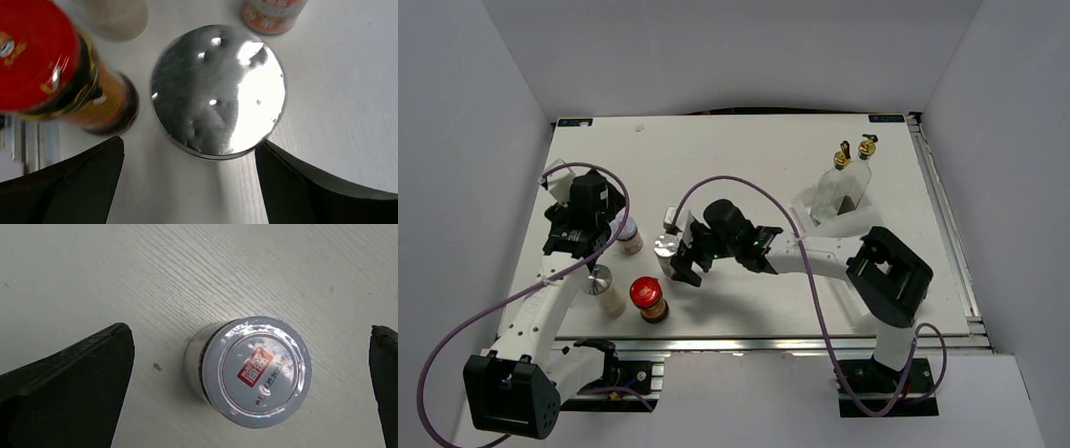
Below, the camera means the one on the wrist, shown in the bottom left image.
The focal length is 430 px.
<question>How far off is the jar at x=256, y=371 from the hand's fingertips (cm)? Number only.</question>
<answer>8.8</answer>
